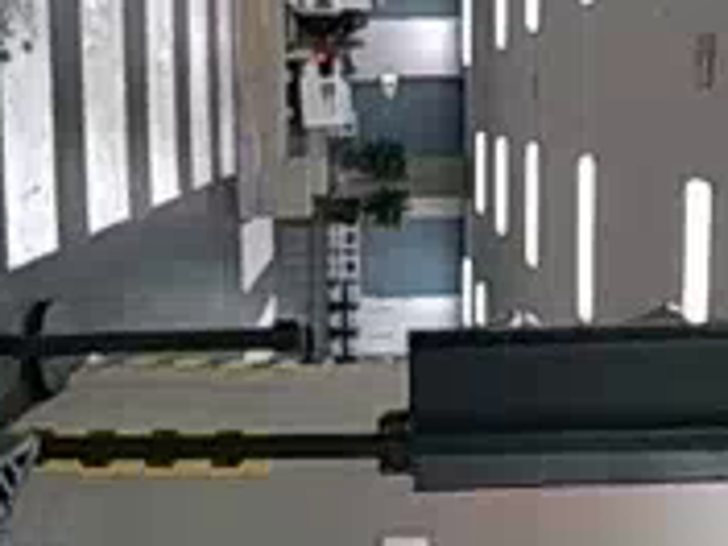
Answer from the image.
Prompt: Could you figure out which of the surface at (523,510) and the surface at (47,324) is farther away? Return JSON.
Response: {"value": "surface at (47,324)"}

Prompt: I need the actual distance from the surface at (643,506) to the surface at (618,419), not the on-screen one. Report lengths in metres. Return JSON.
Response: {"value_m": 0.91}

Prompt: distance camera the surface at (457,299)
Report lengths in metres. Return JSON.
Response: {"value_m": 11.62}

Prompt: depth from camera for the surface at (643,506)
Report lengths in metres. Return JSON.
Response: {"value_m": 2.60}

Prompt: Please report the distance between the lens and the surface at (258,55). Report lengths in metres. Return JSON.
Response: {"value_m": 7.32}

